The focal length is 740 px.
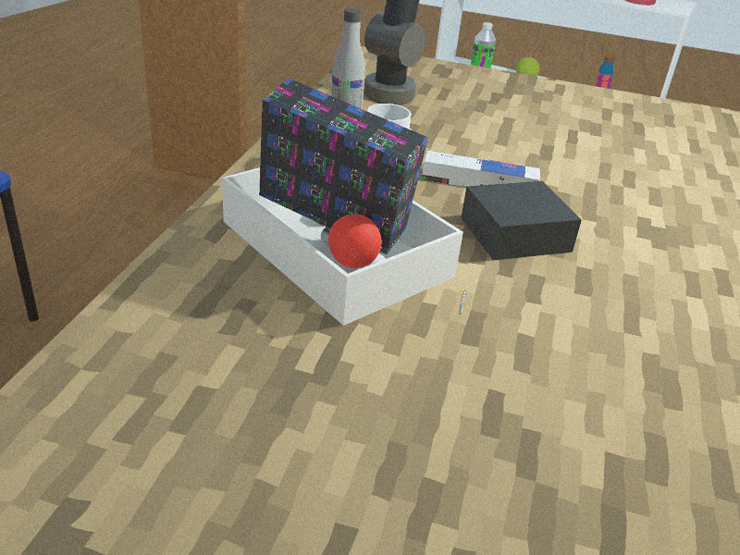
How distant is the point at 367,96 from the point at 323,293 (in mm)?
745

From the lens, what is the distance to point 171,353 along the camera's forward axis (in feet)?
2.837

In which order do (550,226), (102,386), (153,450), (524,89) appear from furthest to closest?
(524,89) > (550,226) > (102,386) > (153,450)

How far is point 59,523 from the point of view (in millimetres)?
667

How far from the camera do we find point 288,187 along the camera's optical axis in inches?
40.05

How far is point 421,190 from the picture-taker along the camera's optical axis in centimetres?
125.4

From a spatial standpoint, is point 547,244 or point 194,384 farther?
point 547,244

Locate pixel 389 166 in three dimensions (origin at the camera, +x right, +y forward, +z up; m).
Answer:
(0.025, 0.908, 0.137)

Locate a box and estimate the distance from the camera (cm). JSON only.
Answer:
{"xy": [338, 160], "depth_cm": 94.2}

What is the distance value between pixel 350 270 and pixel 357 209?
0.314 feet

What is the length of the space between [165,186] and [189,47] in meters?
0.536

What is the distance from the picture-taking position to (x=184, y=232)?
1083 millimetres

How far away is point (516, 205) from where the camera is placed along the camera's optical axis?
1.111 meters

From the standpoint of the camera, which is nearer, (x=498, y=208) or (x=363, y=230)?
(x=363, y=230)

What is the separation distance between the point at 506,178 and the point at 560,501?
652 millimetres

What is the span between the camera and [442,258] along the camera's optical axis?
1003 mm

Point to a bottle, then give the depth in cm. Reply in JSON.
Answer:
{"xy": [350, 62], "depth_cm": 131.6}

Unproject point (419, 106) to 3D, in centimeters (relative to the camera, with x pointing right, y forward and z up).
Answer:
(10.5, 156.4, 36.3)

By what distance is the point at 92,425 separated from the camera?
2.510 ft
